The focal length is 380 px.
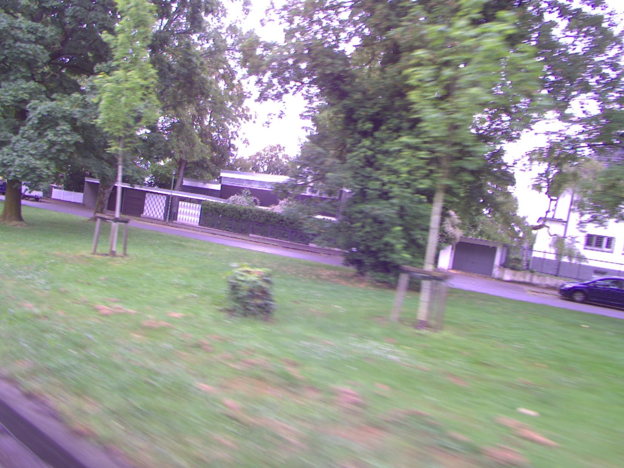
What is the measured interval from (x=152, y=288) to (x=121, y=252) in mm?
4959

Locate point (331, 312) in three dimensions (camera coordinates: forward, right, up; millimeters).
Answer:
(7110, 359, -1400)

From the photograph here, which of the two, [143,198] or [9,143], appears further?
[143,198]

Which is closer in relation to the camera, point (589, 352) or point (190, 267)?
point (589, 352)

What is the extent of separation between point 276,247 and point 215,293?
2087 centimetres

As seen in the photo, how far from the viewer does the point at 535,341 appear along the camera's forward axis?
6607 millimetres

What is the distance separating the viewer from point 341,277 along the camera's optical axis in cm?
1292

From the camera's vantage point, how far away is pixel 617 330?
9.89 metres

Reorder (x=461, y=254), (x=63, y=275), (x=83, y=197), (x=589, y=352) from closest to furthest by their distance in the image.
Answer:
(x=589, y=352) → (x=63, y=275) → (x=461, y=254) → (x=83, y=197)

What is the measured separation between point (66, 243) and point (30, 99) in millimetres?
5291

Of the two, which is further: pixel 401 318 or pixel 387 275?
pixel 387 275

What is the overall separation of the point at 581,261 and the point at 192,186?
39206 mm

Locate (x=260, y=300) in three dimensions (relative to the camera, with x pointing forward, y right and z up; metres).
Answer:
(6.03, -0.81, -1.01)

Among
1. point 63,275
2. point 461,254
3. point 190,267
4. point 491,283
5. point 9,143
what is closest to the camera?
point 63,275

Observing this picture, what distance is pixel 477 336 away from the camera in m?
6.56

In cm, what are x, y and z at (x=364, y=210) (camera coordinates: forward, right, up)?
(1200, 162, 69)

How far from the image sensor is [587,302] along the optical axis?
2012cm

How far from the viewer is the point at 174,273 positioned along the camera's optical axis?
9478 millimetres

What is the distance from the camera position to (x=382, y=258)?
11334mm

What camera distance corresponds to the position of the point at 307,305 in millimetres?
7564

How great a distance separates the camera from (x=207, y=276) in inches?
375

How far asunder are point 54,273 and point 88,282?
1.16 m

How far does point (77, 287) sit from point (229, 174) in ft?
127
